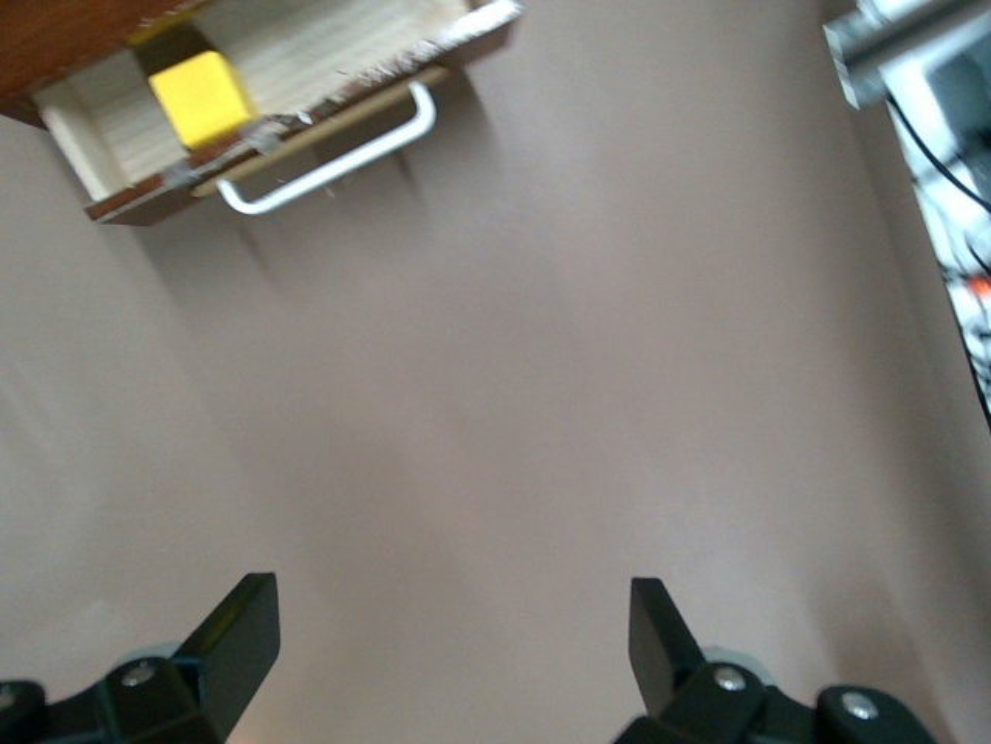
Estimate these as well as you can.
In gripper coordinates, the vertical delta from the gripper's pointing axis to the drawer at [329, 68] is 26 cm up.
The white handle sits 38 cm from the gripper's fingertips.
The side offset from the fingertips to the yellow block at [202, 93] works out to 19 cm left.
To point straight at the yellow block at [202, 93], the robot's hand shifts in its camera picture up.
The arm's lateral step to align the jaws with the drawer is 12 cm left.
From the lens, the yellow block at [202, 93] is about 41 cm away.
